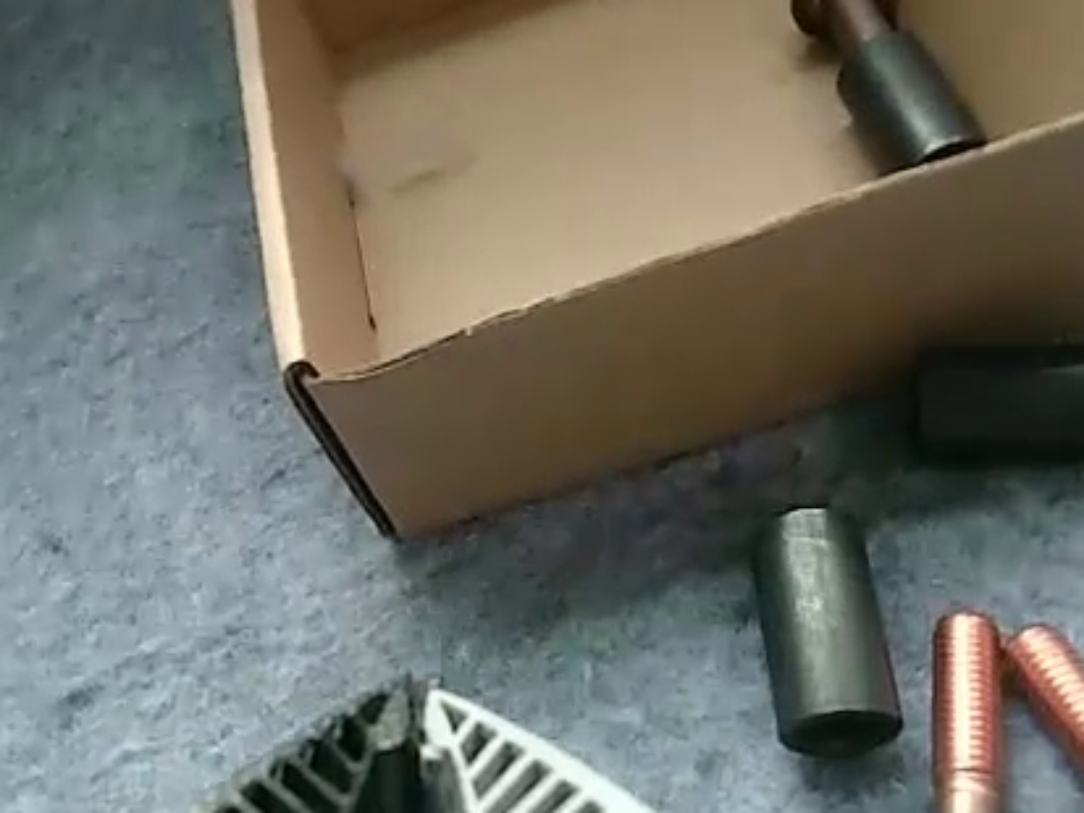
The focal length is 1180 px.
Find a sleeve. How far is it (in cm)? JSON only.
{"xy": [825, 628], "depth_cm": 17.3}
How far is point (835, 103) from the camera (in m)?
0.244
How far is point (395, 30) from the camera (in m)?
0.295
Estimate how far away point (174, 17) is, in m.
0.332
